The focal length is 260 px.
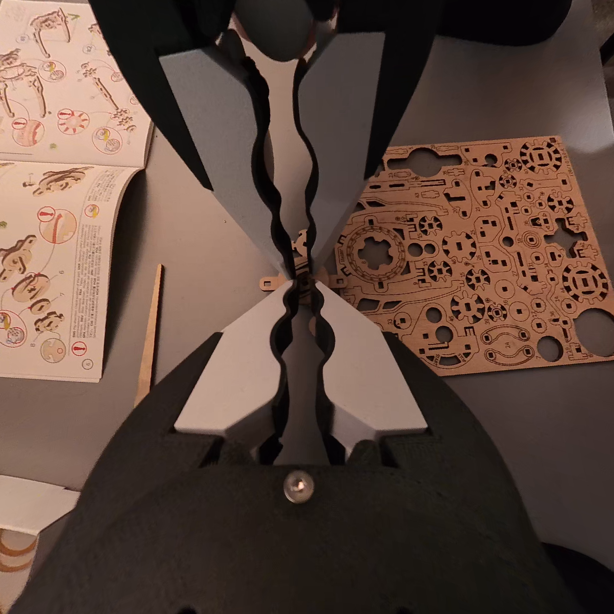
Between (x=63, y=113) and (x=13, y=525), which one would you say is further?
(x=63, y=113)

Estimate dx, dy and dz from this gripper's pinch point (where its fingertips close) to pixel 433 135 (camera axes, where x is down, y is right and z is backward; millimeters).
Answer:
(-116, 97, -44)

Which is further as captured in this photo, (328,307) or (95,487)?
(328,307)

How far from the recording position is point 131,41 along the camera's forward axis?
0.240 feet

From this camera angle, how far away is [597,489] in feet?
0.486

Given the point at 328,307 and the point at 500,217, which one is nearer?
the point at 328,307

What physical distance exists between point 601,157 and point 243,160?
0.270m

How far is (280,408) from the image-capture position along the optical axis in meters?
0.072

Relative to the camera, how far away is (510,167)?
189mm

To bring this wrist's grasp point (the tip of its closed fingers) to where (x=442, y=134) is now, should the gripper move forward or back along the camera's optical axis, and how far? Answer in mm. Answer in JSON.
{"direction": "forward", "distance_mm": 44}

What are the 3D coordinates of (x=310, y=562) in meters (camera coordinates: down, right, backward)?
(0.041, 0.001, -0.041)

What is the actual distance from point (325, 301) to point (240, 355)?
45 millimetres

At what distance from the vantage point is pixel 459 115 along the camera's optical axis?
200 millimetres

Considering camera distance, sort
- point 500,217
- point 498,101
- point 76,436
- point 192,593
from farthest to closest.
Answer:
point 498,101, point 500,217, point 76,436, point 192,593

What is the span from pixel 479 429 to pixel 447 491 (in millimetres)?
19

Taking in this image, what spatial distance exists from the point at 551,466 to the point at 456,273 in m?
0.125

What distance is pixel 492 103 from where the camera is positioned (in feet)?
0.666

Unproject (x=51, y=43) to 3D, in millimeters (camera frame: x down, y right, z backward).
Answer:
(-212, -204, -206)

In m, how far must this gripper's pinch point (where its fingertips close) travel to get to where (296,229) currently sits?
0.048

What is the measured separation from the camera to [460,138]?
0.196 meters

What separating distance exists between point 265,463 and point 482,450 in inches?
4.85

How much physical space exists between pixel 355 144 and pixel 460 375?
0.145m

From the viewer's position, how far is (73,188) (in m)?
0.164

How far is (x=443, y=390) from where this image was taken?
0.074 metres

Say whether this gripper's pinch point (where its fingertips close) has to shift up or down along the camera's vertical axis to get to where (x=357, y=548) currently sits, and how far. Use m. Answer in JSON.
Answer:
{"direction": "down", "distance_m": 0.054}

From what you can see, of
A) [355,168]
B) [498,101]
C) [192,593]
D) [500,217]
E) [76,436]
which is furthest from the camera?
[498,101]

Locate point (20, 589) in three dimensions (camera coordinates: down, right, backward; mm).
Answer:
(145, -147, -132)
